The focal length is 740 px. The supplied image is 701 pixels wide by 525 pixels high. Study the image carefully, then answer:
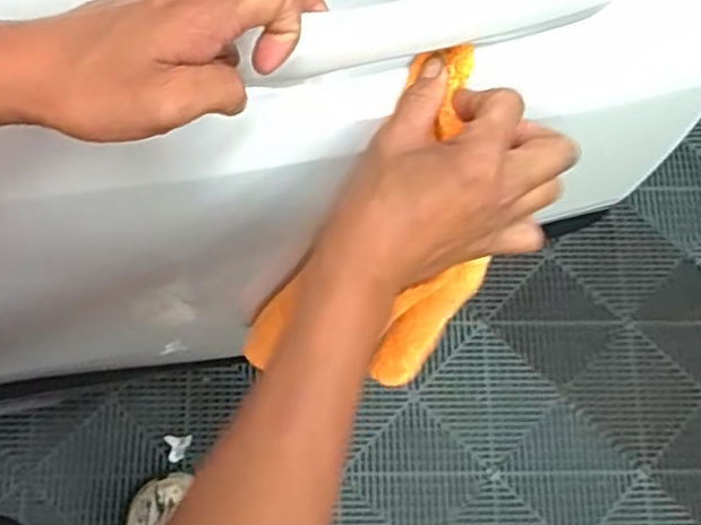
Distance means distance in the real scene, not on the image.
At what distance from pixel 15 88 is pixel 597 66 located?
326 mm

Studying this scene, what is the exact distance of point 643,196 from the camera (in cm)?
161.4

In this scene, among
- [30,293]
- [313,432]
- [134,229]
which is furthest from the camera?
[30,293]

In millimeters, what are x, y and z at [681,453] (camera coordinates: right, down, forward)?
(657, 379, 1474)

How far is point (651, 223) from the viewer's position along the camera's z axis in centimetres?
160.0

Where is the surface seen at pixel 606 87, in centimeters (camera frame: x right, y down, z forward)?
(15.8, -10.8, 46.0)

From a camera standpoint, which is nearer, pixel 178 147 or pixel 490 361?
pixel 178 147

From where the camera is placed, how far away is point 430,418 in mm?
1485

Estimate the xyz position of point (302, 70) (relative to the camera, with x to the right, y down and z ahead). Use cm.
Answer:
(-2.7, -10.8, 41.8)

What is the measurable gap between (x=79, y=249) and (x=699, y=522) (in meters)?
1.34

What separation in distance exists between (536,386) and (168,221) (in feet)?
3.70

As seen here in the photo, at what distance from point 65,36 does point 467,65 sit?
22.0 cm

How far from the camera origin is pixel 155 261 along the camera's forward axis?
1.937 feet

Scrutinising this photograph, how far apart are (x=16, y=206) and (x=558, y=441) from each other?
122.1 cm

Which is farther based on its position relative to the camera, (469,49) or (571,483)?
(571,483)

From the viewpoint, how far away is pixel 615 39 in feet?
1.44

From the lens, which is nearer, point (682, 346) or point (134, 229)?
point (134, 229)

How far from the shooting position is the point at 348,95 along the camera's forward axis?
0.45 m

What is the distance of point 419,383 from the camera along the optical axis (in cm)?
150.6

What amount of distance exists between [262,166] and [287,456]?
0.638ft

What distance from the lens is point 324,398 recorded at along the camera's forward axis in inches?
14.61

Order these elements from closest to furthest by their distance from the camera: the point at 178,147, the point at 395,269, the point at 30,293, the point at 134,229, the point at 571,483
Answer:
the point at 395,269, the point at 178,147, the point at 134,229, the point at 30,293, the point at 571,483

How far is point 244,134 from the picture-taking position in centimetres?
46.3
